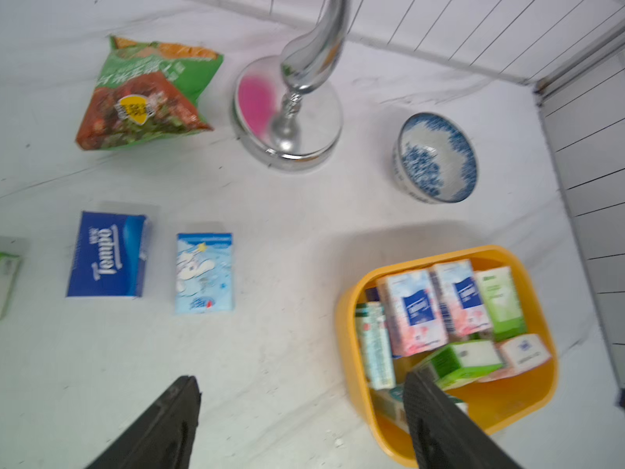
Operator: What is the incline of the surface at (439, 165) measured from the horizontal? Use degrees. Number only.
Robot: 56
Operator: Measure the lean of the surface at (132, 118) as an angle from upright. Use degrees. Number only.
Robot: 45
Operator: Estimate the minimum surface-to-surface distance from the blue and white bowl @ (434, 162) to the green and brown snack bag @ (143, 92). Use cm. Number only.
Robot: 21.8
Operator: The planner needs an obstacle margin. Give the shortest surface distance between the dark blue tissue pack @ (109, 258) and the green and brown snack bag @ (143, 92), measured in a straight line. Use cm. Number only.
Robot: 6.2
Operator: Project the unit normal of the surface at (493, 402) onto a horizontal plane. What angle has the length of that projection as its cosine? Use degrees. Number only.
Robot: 11
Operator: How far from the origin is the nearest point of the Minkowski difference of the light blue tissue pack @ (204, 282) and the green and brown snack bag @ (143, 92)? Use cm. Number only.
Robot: 9.0
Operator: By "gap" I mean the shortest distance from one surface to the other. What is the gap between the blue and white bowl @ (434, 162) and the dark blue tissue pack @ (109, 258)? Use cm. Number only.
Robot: 28.4
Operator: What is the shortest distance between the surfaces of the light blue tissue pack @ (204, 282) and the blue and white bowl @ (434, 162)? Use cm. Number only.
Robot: 21.4
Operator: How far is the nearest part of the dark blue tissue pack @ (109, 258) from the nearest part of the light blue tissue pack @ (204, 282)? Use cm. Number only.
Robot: 2.9
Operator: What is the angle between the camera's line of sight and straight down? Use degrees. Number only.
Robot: 25
